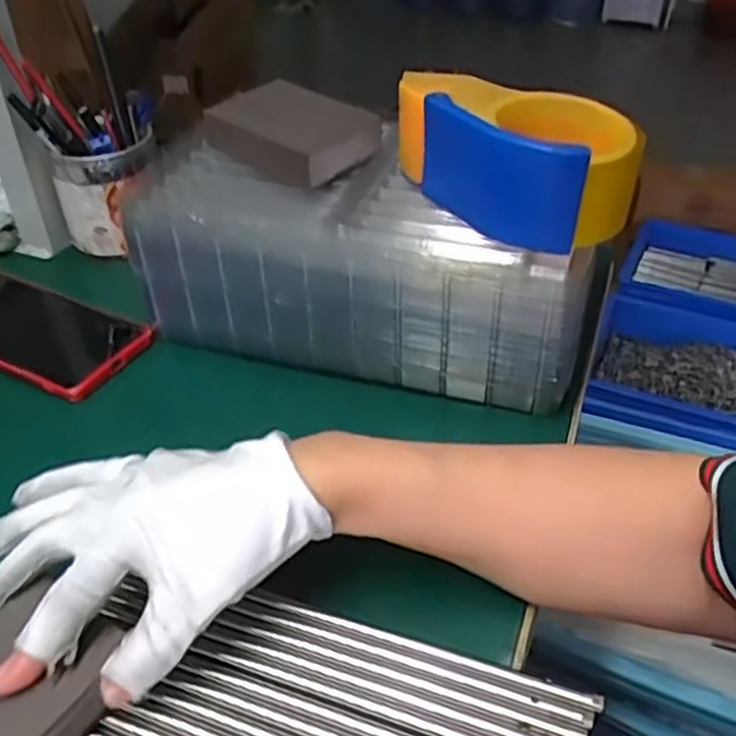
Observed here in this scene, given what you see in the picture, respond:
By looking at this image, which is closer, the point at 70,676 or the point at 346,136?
the point at 70,676

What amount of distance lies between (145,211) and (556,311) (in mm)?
246

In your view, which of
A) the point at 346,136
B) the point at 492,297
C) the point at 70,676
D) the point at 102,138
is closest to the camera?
the point at 70,676

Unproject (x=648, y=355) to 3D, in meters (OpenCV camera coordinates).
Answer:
(0.521, -0.024, 1.417)

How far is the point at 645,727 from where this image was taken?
67.2cm

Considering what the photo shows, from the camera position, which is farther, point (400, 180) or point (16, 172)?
point (16, 172)

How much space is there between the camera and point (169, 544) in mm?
307

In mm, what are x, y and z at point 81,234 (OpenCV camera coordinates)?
(-219, -102, 583)

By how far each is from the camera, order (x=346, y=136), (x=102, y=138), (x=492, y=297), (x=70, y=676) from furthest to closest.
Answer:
(x=102, y=138) > (x=346, y=136) > (x=492, y=297) > (x=70, y=676)

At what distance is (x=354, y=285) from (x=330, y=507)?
5.96 inches

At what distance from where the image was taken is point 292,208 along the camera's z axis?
44.1 centimetres

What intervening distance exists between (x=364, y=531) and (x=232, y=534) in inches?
2.37

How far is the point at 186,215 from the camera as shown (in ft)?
1.460

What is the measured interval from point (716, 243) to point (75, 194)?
58.17 inches

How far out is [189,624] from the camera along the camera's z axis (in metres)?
0.303

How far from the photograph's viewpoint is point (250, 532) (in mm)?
313

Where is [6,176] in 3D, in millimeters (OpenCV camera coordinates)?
(-270, -143, 569)

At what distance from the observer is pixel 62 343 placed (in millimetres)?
652

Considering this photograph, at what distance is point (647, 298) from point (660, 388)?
9.13 inches

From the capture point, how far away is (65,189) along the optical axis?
56.4 cm

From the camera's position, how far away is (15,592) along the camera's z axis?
325 mm

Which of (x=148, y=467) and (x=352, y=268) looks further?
(x=352, y=268)

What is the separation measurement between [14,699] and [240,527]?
0.106 meters
